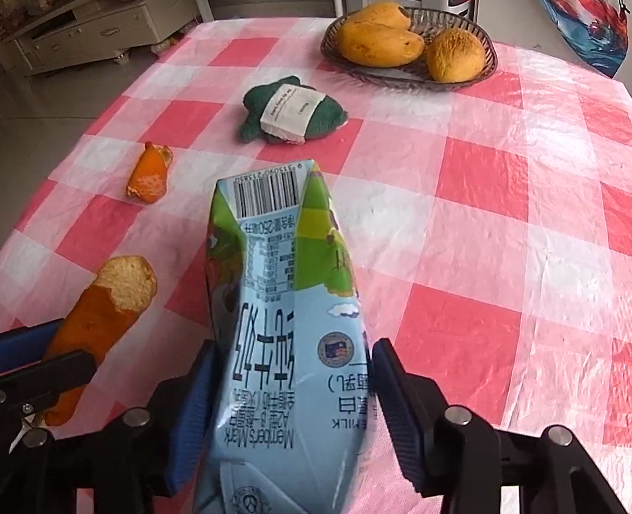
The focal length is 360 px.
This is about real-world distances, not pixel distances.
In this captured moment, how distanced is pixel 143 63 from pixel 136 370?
1.606 m

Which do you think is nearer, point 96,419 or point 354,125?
point 96,419

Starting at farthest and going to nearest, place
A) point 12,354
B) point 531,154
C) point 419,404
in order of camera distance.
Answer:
point 531,154 > point 12,354 > point 419,404

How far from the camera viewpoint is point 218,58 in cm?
29.9

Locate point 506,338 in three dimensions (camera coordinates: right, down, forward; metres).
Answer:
(0.085, 0.036, 0.141)

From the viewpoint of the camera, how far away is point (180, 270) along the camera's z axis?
18.1cm

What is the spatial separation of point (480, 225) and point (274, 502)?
159mm

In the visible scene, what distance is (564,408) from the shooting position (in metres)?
0.118

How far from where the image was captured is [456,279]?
0.523 feet

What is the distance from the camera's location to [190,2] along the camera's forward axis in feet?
3.776

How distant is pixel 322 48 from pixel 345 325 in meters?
0.242

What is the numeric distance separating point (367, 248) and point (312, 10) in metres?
1.422

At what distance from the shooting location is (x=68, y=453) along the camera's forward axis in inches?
2.31

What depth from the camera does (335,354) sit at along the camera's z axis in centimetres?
9.8

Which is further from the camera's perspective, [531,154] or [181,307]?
[531,154]

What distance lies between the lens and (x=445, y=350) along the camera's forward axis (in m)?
0.143

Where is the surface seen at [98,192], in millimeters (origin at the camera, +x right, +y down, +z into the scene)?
(-158, -47, 223)

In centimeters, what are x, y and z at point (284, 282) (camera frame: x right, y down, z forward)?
(-1.0, 0.8, 10.9)

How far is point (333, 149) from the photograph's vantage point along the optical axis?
0.699ft

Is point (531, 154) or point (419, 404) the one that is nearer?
point (419, 404)

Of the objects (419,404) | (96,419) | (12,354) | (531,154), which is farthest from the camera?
(531,154)

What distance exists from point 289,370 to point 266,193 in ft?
0.214

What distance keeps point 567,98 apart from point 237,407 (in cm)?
31.8
